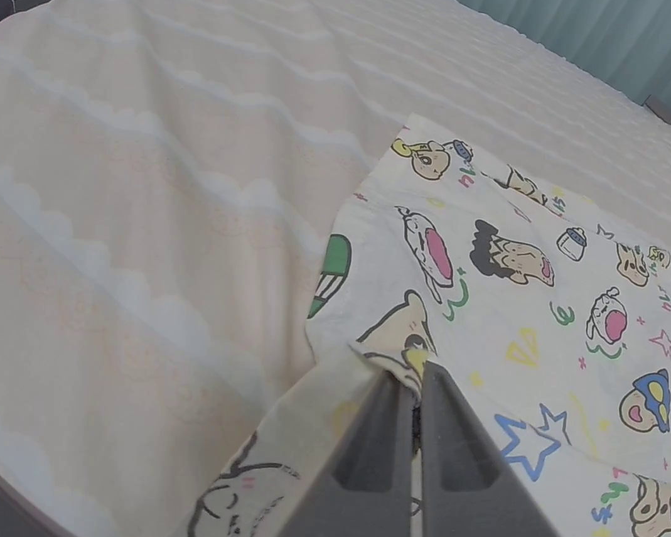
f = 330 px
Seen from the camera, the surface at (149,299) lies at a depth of 12.5 centimetres.
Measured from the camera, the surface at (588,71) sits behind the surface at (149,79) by 71.9 centimetres.
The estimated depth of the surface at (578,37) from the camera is 82.4 centimetres.
